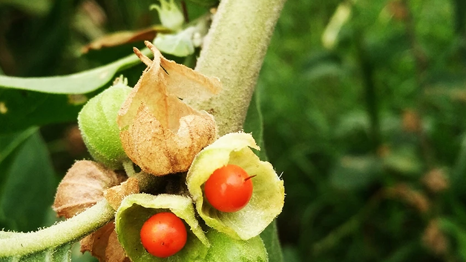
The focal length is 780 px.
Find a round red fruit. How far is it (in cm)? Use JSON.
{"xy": [228, 188], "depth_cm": 9.5}
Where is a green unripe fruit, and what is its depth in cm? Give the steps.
Position in the image: (104, 126)
Opposite edges: (103, 164), (107, 88)
Apparent size = sqrt((107 - 103)^2 + (164 - 88)^2) = 76 px
Actual size: about 1.0 cm
Depth = focal length * actual size / apparent size = 780 * 1.0 / 76 = 10.3 cm
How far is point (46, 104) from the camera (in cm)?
14.0
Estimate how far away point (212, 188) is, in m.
0.10
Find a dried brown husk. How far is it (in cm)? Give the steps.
Position in the image: (166, 117)
Opposite edges: (159, 174), (173, 62)
Apparent size = sqrt((173 - 159)^2 + (174 - 62)^2) = 113 px
Actual size: about 1.4 cm
Depth = focal length * actual size / apparent size = 780 * 1.4 / 113 = 9.7 cm
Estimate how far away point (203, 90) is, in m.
0.10
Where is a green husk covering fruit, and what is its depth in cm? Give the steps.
Position in the image: (260, 185)
Opposite edges: (214, 141), (259, 233)
Apparent size = sqrt((259 - 214)^2 + (233 - 141)^2) = 102 px
Actual size: about 1.3 cm
Depth = focal length * actual size / apparent size = 780 * 1.3 / 102 = 9.9 cm
